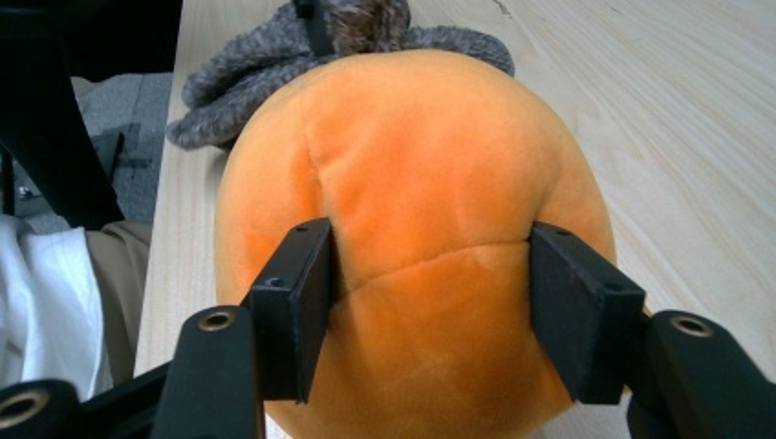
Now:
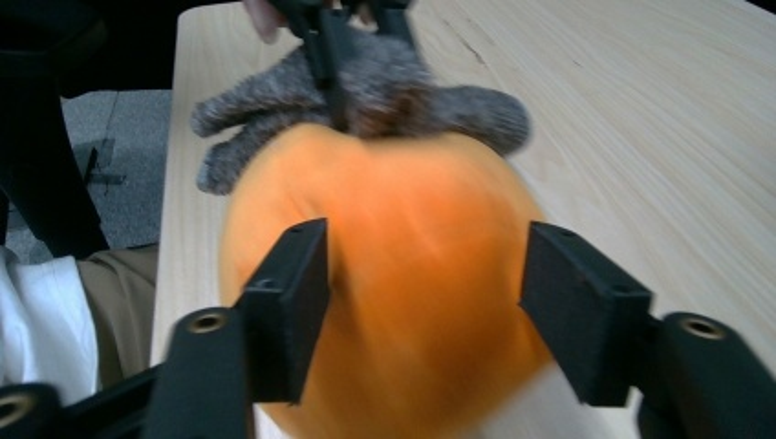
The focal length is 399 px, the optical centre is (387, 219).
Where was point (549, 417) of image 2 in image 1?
hidden
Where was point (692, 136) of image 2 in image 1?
[755, 82]
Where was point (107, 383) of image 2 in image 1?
[114, 355]
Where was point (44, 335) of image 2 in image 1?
[50, 303]
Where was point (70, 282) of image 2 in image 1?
[77, 251]
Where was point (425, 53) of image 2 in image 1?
[445, 7]
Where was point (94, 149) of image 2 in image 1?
[121, 133]
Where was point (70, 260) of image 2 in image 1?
[79, 231]
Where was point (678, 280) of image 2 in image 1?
[738, 241]
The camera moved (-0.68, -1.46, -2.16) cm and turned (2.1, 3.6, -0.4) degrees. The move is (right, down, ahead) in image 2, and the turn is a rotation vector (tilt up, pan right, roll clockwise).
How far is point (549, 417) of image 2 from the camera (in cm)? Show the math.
Same point in image 1: hidden, so can't triangulate
Estimated depth ≈ 16.8 cm
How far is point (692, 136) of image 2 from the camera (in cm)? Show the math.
Same point in image 1: (755, 82)
Lens distortion: small
Without the rotation = (755, 82) rotated by (-2.1, -3.6, 0.4) degrees = (708, 107)
Parallax in y = 107 - 136 = -29 px
Pixels from centre = 107 - 219 = -112 px
Depth = (focal length × move down - pixels from centre × move ahead) / parallax = (399 × (-1.46) - (-112) × (-2.16)) / (-29) = (-582.54 - 241.92) / (-29) = -824.46 / (-29) = 28.4 cm
